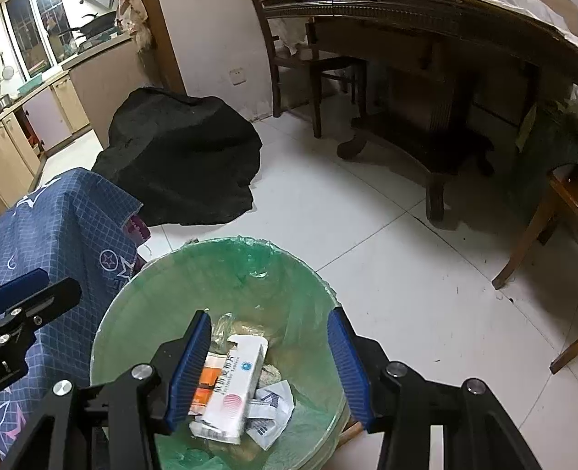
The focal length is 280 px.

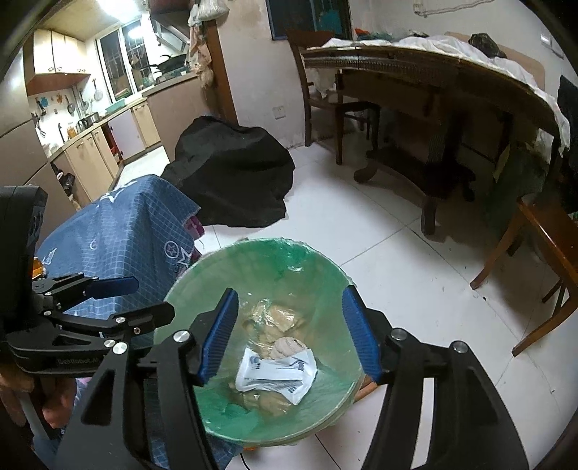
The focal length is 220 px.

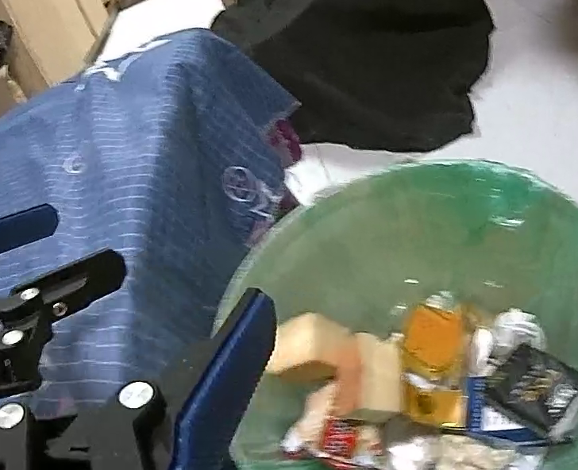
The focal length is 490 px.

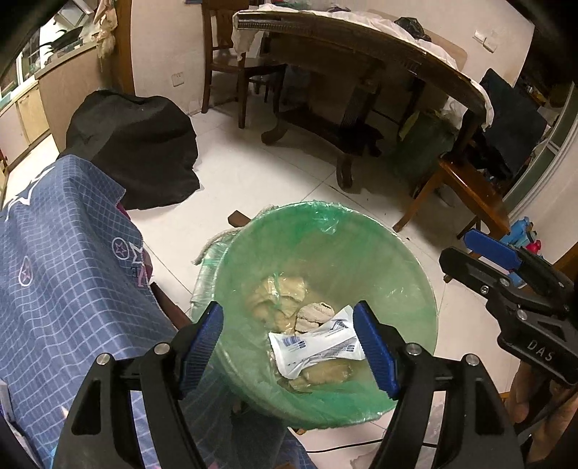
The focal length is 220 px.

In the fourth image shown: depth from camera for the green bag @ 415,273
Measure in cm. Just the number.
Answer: 26.5
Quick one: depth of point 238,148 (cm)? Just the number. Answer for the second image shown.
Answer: 108.5
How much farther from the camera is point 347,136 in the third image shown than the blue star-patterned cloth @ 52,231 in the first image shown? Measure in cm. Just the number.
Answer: 84.2
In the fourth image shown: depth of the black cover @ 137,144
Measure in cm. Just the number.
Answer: 72.8
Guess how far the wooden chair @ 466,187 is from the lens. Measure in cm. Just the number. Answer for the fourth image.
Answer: 60.6
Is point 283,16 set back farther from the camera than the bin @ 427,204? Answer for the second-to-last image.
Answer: yes
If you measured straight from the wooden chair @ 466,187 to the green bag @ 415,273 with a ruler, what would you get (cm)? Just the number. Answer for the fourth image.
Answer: 64.5
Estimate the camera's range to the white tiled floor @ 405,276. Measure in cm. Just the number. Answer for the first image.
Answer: 77.8
